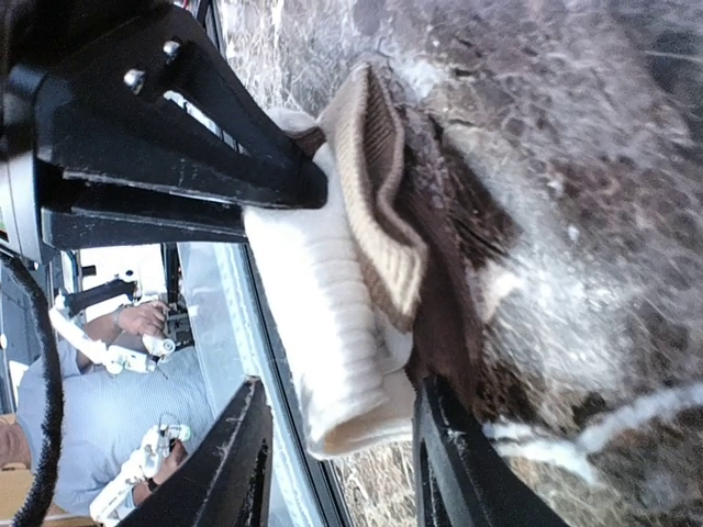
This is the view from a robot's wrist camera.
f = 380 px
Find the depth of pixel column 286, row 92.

15.2 centimetres

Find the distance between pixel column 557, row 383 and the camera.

6.3 centimetres

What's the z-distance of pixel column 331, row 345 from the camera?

8.8 centimetres

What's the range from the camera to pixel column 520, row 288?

6.9 centimetres

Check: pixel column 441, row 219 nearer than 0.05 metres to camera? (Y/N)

N

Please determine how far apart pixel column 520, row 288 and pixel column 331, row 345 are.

4.5 centimetres

